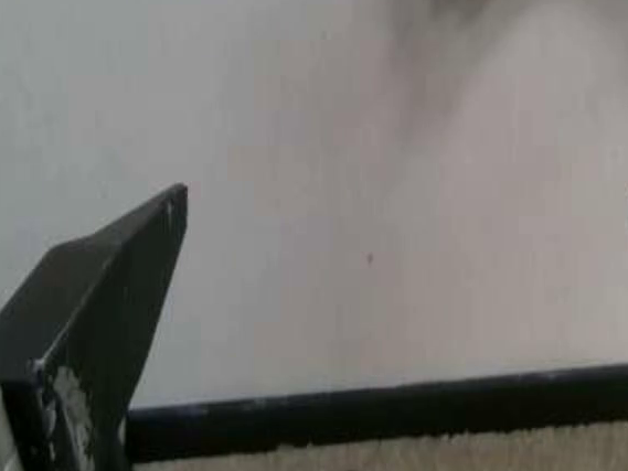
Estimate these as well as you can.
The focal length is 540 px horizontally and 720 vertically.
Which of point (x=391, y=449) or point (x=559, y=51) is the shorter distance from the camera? point (x=559, y=51)
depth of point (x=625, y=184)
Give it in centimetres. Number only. 44.5
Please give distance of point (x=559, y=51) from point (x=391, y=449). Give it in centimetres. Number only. 33.4
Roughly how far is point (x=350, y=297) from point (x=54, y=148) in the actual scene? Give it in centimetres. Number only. 27.3
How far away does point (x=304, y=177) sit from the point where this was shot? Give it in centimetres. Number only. 46.3
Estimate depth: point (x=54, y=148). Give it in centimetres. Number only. 46.8
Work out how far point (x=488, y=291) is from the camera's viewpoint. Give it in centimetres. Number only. 49.8
